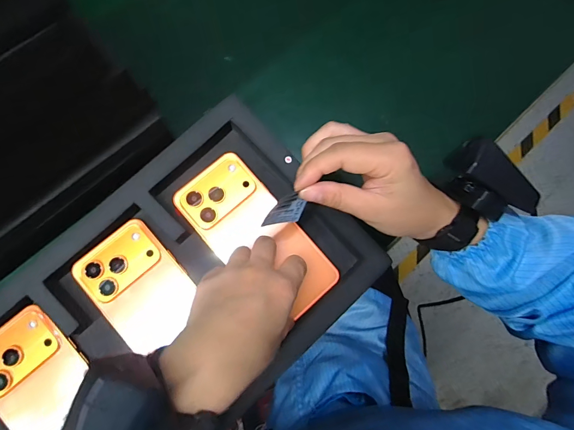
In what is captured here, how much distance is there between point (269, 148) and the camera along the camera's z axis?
0.319 meters

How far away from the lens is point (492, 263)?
26.7 cm

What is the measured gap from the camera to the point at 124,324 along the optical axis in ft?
0.983

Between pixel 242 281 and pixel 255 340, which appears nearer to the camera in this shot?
pixel 255 340

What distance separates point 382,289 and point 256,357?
1.230ft

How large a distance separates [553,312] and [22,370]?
17.40 inches

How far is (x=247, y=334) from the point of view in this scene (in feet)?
0.714

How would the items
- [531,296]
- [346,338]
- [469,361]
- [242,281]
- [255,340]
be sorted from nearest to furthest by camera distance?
[255,340]
[242,281]
[531,296]
[346,338]
[469,361]

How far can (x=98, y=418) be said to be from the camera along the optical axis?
14.7cm

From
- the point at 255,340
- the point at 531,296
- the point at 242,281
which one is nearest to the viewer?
the point at 255,340

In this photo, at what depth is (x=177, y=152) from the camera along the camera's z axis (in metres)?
0.312

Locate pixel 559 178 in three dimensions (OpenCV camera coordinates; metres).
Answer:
(0.986, -0.132, 1.229)

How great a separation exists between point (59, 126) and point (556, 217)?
0.385 metres

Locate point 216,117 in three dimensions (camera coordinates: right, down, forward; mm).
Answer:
(-66, -92, 317)

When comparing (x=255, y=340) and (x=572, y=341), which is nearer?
(x=255, y=340)

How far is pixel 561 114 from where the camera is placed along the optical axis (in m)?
1.189

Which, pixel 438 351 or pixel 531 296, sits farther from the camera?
pixel 438 351

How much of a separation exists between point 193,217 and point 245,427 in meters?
0.310

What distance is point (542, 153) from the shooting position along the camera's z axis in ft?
3.943

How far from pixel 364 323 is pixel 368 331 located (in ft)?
0.041

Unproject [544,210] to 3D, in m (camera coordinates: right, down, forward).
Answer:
(0.987, -0.016, 1.301)

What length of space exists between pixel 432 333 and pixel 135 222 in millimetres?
1065

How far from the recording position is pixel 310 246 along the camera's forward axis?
0.323 metres
